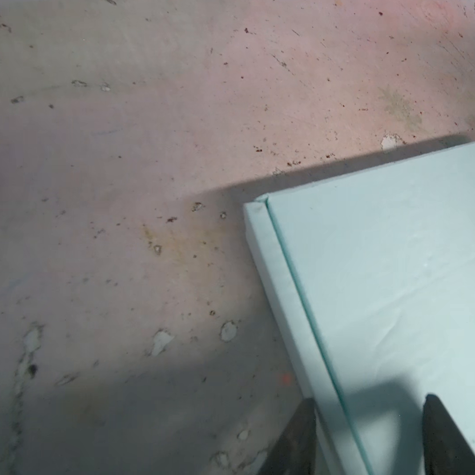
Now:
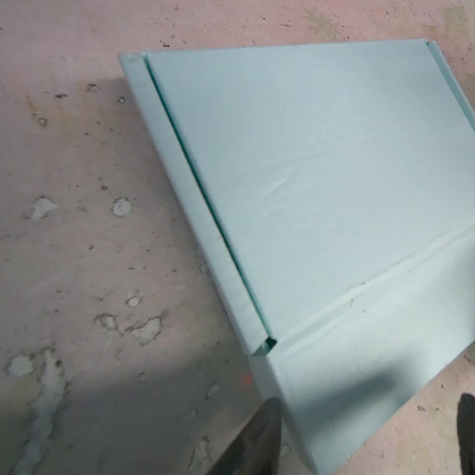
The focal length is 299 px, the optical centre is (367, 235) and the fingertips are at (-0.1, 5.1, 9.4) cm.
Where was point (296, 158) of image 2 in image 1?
[403, 295]
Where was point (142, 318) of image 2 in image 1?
[252, 452]
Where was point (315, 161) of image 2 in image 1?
[424, 291]
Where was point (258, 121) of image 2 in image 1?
[369, 255]
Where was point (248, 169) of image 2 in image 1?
[361, 315]
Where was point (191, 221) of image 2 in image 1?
[310, 384]
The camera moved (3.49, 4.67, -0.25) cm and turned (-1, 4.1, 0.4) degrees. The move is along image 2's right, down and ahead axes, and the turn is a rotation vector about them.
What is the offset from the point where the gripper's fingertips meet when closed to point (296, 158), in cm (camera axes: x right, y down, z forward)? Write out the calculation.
In image 1: (403, 295)
Lens distortion: small
Without the rotation = (403, 295) rotated by (1, -4.1, -0.4) degrees = (382, 289)
Parallax in y = 289 - 158 = 131 px
Pixels from centre = 289 - 235 = 54 px
Depth = (focal length × move down - pixels from centre × move ahead) / parallax = (299 × 4.67 - 54 × (-0.25)) / 131 = (1396.33 - (-13.5)) / 131 = 1409.83 / 131 = 10.8 cm
Right of the camera ≈ -2.6 cm
Down from the camera ≈ -2.6 cm
From the fingertips = (right, down, depth) - fingertips = (-2.6, -2.6, 10.8) - (-0.1, 5.1, 9.4) = (-2.5, -7.7, 1.4) cm
Between the fingers? no
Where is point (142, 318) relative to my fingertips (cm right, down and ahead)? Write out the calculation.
In image 1: (252, 452)
Lens distortion: small
Without the rotation = (252, 452) rotated by (1, -4.1, -0.4) degrees = (230, 451)
Parallax in y = 451 - 318 = 133 px
Pixels from centre = 451 - 235 = 216 px
Depth = (focal length × move down - pixels from centre × move ahead) / parallax = (299 × 4.67 - 216 × (-0.25)) / 133 = (1396.33 - (-54)) / 133 = 1450.33 / 133 = 10.9 cm
Right of the camera ≈ -8.2 cm
Down from the camera ≈ 2.8 cm
From the fingertips = (right, down, depth) - fingertips = (-8.2, 2.8, 10.9) - (-0.1, 5.1, 9.4) = (-8.1, -2.3, 1.5) cm
Between the fingers? no
